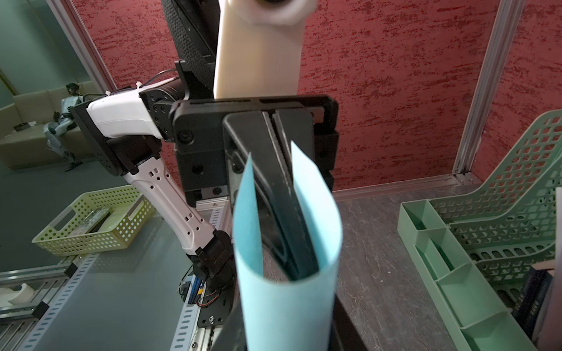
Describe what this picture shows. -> A robot gripper with a light blue, curved item around its black jaws is seen close up, with another robot arm, a yellow-green basket, a pale green organiser and a mottled red wall behind it.
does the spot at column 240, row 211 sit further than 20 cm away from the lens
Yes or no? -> no
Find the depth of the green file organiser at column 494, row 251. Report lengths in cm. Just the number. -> 52.1
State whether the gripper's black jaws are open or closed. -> Closed, or nearly so
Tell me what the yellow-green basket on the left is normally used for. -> Holding or carrying small items
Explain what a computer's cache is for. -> It keeps frequently used data close at hand so it can be accessed faster.
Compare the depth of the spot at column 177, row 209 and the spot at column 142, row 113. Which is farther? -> spot at column 177, row 209
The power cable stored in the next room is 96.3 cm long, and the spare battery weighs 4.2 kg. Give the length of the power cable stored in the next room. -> 96.3 cm
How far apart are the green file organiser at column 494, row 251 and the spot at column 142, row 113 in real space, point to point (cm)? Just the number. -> 73.0
